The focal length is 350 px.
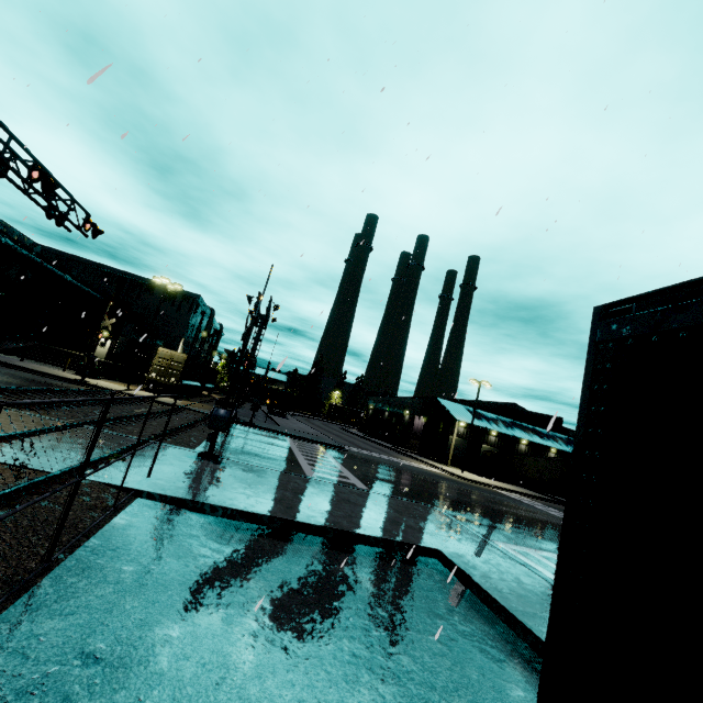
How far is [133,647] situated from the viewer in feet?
11.6

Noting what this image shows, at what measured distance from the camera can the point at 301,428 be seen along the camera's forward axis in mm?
37188

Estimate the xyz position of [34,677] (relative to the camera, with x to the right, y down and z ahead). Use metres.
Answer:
(-2.60, 2.67, 2.89)

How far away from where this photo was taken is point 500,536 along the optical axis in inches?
520

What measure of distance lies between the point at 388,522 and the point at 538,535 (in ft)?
31.7

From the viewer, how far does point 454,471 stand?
35406 millimetres

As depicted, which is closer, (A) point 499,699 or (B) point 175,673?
(B) point 175,673

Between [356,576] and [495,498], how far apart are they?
21.4m

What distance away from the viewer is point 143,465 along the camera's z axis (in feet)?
29.7

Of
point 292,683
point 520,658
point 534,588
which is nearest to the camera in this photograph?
point 292,683

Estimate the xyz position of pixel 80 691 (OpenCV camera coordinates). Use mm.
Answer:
(-2261, 2839, 2936)

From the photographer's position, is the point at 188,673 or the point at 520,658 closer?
the point at 188,673

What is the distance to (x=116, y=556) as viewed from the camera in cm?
493

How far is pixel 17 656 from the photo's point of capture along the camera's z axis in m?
3.03

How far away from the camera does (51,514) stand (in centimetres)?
532

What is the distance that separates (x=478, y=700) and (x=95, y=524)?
594 cm

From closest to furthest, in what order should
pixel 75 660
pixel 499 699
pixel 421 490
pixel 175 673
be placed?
pixel 75 660 < pixel 175 673 < pixel 499 699 < pixel 421 490

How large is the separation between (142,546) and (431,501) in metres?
13.9

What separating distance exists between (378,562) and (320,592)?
2405 millimetres

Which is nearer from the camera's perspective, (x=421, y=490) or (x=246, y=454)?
(x=246, y=454)

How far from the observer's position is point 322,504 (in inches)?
390

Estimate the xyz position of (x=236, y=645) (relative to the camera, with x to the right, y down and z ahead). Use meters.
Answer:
(-1.37, 3.50, 4.19)

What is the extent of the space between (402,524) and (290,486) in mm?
3596
